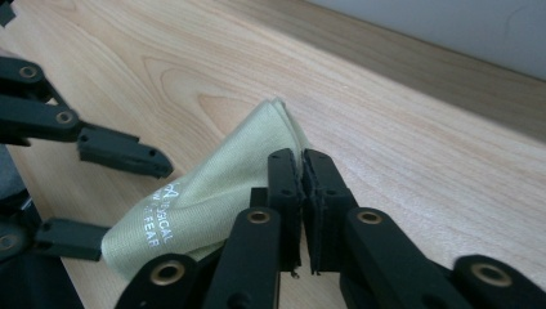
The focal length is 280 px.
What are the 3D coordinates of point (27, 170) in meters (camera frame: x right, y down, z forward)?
(-0.184, 0.012, 0.209)

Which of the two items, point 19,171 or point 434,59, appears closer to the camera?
point 434,59

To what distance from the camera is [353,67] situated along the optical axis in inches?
5.73

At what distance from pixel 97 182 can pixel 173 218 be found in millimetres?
120

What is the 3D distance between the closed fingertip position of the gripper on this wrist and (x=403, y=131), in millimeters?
54

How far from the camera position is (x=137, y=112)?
19.0cm

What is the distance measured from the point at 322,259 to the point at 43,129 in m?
0.12

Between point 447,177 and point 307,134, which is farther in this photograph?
point 307,134

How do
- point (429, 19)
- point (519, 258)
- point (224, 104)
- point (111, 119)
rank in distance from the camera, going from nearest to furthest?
1. point (519, 258)
2. point (429, 19)
3. point (224, 104)
4. point (111, 119)

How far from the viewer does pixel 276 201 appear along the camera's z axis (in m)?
0.07

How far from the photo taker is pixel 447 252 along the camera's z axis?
0.10 m

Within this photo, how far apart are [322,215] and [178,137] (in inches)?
4.77

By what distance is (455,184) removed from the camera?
0.11 meters

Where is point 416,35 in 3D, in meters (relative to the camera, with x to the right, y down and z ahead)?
(0.069, -0.057, 0.132)

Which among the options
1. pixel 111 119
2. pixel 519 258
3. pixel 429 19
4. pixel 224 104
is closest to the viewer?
pixel 519 258

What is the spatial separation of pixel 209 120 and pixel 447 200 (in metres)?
0.13

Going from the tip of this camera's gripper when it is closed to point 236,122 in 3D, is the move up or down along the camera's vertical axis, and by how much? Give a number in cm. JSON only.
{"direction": "up", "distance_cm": 2.4}

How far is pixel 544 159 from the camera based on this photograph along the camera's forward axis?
4.08 inches

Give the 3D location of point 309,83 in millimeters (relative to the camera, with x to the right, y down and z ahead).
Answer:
(20, -38, 151)

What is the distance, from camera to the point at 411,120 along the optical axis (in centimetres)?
12.5

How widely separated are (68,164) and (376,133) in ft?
0.67

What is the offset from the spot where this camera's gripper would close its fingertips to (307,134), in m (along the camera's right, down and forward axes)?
(0.009, -0.016, 0.028)

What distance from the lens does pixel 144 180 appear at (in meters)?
0.17

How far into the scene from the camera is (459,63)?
0.417ft

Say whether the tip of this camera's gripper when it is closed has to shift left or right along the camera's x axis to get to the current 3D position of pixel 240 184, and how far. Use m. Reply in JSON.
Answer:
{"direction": "left", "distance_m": 0.020}

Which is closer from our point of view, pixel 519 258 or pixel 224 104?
pixel 519 258

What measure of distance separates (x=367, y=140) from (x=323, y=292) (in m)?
0.07
